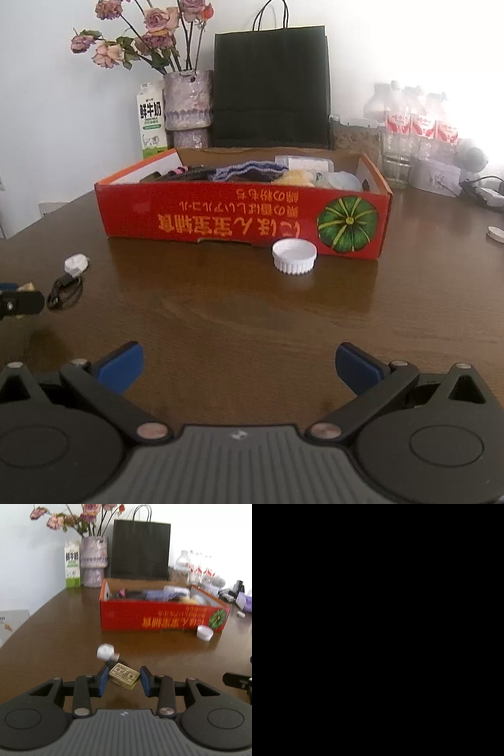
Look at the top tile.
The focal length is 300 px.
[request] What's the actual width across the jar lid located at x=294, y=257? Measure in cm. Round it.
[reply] 4cm
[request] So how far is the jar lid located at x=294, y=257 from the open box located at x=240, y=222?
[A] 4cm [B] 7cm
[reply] B
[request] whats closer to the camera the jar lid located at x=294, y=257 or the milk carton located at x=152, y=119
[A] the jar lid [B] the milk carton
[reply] A
